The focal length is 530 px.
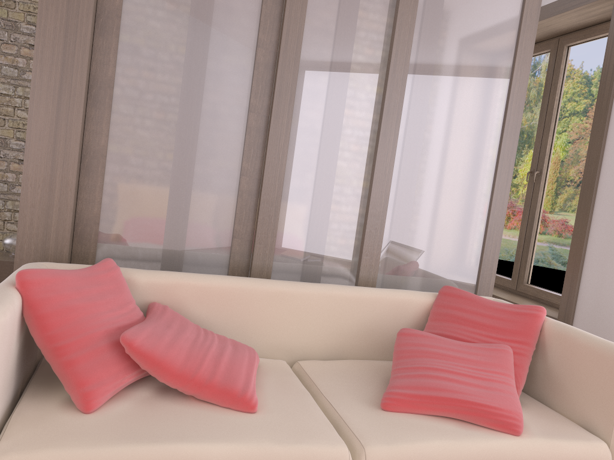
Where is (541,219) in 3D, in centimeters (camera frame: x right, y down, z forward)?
(201, -9, 456)

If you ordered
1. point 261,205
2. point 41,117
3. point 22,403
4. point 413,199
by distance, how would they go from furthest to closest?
point 413,199
point 261,205
point 41,117
point 22,403

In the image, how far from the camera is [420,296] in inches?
98.6

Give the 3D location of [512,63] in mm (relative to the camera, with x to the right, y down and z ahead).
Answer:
(1077, -873, 2780)

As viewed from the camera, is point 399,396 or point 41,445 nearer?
point 41,445

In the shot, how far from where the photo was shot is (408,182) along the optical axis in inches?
106

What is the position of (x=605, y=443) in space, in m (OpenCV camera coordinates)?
(1.06, 0.76, 1.89)

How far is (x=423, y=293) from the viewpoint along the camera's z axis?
2.53m

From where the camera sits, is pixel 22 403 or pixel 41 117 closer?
pixel 22 403

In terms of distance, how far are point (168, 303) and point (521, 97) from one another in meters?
2.07

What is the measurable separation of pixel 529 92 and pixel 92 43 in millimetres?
3979

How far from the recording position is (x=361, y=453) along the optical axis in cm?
160

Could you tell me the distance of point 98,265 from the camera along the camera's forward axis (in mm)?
1960

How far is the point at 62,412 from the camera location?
1536 millimetres

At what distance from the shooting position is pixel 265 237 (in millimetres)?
2543

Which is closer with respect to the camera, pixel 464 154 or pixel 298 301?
pixel 298 301

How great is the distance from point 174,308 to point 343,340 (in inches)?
30.0

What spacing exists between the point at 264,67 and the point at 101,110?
758 millimetres

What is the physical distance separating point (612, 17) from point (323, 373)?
321 centimetres

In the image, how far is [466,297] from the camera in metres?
2.43

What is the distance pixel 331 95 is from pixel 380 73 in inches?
11.1

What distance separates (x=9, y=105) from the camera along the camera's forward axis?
15.1ft

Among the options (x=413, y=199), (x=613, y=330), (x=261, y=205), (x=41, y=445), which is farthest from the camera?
(x=613, y=330)
